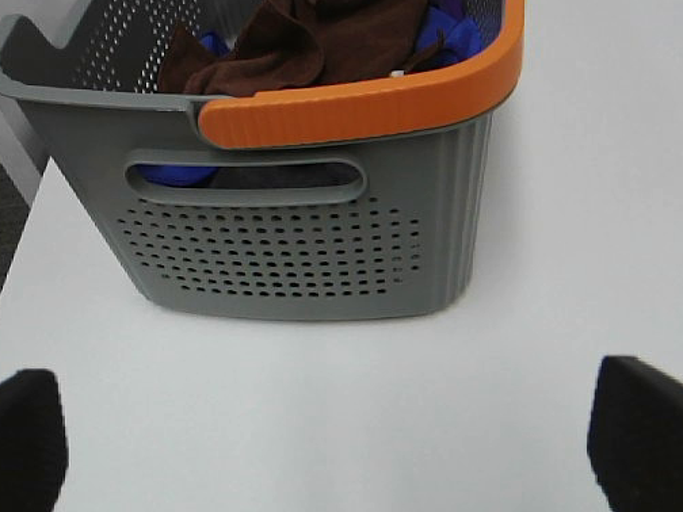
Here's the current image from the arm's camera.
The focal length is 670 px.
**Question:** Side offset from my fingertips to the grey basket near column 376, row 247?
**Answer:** 1.3 in right

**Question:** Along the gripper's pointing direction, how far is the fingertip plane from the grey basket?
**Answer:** about 9.5 in

